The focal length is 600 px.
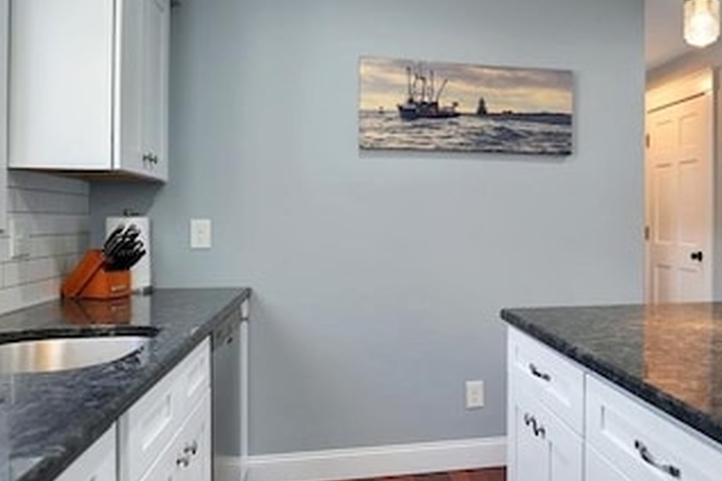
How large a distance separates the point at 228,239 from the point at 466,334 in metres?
1.17

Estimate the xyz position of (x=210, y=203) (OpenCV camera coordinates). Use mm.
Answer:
(-629, -168, 2785)

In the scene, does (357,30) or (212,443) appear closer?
(212,443)

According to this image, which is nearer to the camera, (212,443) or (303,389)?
(212,443)

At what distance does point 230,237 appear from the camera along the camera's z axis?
9.15ft

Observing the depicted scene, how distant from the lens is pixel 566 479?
1.44 metres

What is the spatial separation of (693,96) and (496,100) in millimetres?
2023

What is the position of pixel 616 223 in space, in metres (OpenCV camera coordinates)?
(1.31, -0.09, 2.86)

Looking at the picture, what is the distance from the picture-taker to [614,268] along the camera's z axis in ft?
9.40

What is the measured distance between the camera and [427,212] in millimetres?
2825

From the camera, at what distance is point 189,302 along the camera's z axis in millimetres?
2265

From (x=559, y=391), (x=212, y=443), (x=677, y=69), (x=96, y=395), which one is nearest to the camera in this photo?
(x=96, y=395)

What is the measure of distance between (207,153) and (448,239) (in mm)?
1142

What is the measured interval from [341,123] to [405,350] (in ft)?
3.59

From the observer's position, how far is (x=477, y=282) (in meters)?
2.85

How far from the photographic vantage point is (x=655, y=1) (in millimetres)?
3013

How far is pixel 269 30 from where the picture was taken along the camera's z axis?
9.11 ft

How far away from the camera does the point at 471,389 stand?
284 cm

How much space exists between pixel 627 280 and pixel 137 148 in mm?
2270

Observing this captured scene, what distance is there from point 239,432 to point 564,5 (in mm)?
2441

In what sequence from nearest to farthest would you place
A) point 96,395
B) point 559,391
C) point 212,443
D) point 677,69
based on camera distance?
point 96,395
point 559,391
point 212,443
point 677,69

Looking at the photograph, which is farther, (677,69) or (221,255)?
(677,69)

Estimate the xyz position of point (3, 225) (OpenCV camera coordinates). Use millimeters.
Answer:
(-1092, -51, 2118)
